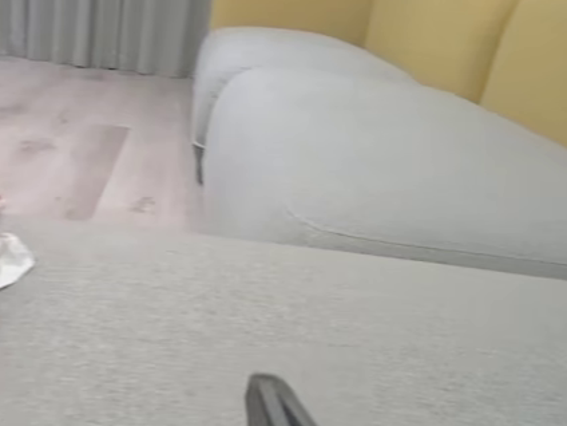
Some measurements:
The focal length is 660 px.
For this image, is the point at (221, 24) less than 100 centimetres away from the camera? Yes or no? no
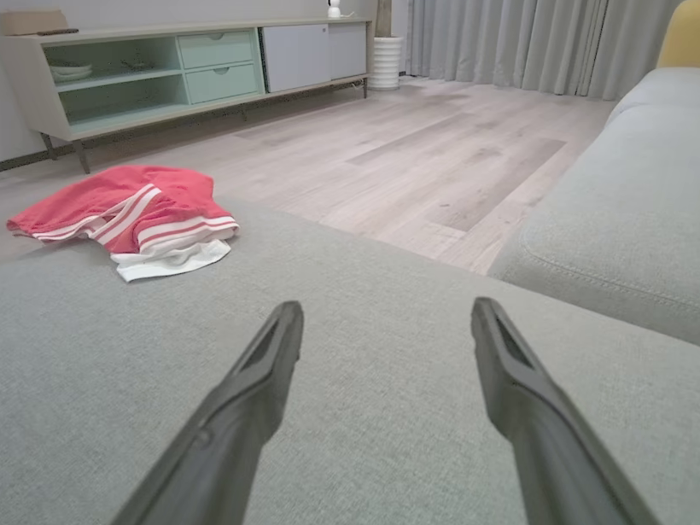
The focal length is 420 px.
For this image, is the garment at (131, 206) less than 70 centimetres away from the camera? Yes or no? yes
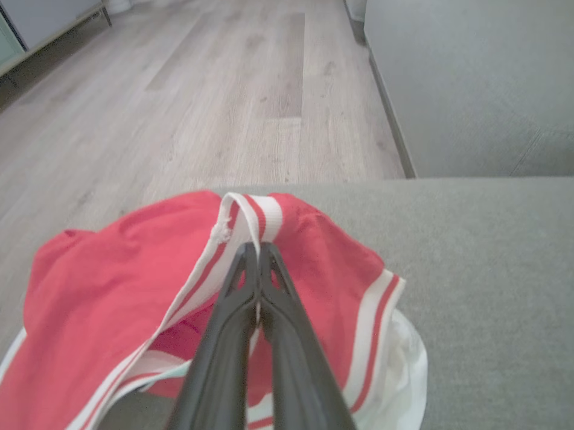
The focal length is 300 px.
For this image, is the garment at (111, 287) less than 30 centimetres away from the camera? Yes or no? yes
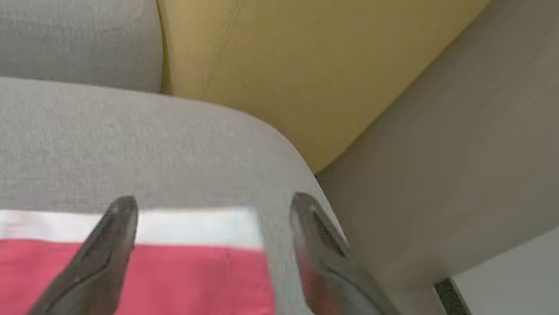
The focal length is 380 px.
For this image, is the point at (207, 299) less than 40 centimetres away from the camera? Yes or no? yes
